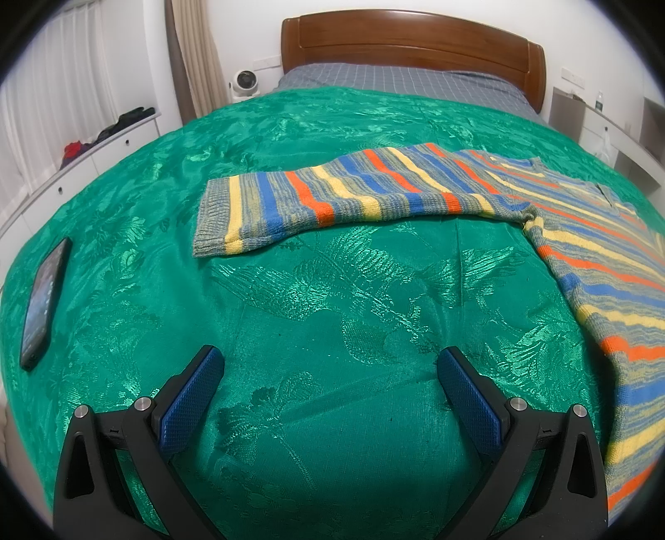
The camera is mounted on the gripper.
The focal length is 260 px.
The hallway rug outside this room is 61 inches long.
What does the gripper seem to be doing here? It seems to be getting ready to handle or fold the knitted garment laid out on the bed.
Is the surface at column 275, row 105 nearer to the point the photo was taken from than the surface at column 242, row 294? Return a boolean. False
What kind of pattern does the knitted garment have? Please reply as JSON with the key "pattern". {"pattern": "stripes"}
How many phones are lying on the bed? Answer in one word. One
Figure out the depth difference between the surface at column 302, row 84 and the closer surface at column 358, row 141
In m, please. 0.773
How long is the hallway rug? 61 inches long
